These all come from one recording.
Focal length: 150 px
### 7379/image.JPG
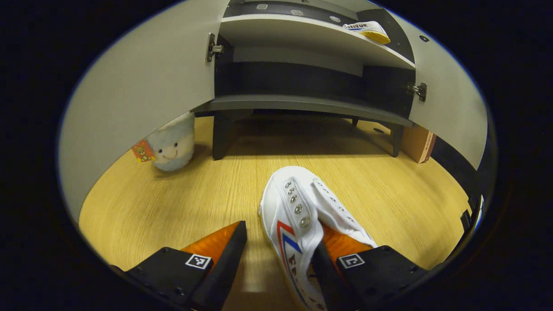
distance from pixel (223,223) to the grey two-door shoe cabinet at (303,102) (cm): 21.8
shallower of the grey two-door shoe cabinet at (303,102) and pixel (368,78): grey two-door shoe cabinet at (303,102)
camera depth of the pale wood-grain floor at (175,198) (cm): 17.3
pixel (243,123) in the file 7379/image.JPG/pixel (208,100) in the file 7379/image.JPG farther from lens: pixel (243,123) in the file 7379/image.JPG
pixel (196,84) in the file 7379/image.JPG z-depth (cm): 14.1
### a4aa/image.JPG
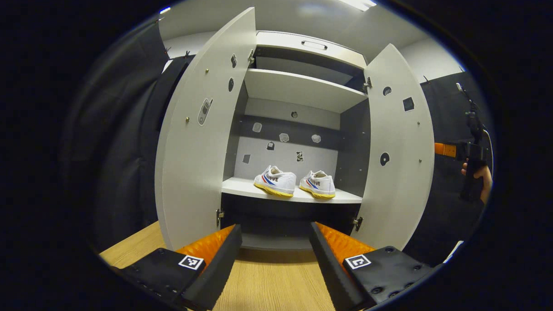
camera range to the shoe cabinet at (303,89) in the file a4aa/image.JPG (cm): 53.7
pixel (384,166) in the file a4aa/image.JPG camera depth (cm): 36.0
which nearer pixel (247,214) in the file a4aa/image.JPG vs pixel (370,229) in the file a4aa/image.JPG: pixel (370,229) in the file a4aa/image.JPG
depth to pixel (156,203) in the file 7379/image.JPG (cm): 15.6
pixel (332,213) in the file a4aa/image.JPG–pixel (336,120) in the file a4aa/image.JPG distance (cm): 55.8
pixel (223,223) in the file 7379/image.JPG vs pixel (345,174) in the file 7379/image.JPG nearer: pixel (223,223) in the file 7379/image.JPG
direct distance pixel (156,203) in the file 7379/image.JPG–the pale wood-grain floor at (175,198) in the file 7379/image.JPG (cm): 3.9
